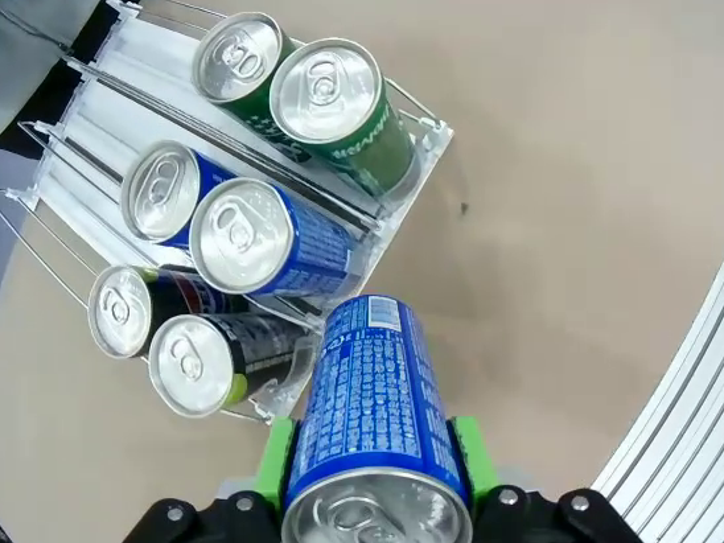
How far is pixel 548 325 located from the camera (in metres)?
0.31

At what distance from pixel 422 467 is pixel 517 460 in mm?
241

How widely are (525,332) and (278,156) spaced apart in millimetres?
224

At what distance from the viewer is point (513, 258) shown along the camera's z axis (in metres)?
0.32

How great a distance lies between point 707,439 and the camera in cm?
38.2

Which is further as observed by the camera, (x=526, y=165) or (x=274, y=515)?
(x=526, y=165)

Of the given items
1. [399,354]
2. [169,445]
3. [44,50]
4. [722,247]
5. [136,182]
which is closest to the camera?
[399,354]

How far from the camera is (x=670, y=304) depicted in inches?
11.30

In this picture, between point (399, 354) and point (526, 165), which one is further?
point (526, 165)

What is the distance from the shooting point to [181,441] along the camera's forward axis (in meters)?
0.37

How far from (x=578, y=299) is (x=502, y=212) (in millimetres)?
80

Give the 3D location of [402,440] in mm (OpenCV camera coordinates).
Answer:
(10, 41, 110)

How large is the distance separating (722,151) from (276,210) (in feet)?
1.07

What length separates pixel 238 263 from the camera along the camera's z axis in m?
0.21

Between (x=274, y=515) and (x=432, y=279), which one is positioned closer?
(x=274, y=515)

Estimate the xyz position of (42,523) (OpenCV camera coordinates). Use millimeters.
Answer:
(-384, 293, 416)

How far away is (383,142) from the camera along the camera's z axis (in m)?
0.23

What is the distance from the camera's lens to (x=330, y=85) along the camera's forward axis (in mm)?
204

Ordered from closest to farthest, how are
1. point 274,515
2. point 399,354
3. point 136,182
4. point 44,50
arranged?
point 274,515 → point 399,354 → point 136,182 → point 44,50

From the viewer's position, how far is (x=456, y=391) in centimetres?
32.0

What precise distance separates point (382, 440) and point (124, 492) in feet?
1.31

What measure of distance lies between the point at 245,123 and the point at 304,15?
187 mm

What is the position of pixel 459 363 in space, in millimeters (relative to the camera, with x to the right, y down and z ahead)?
(67, 64, 321)
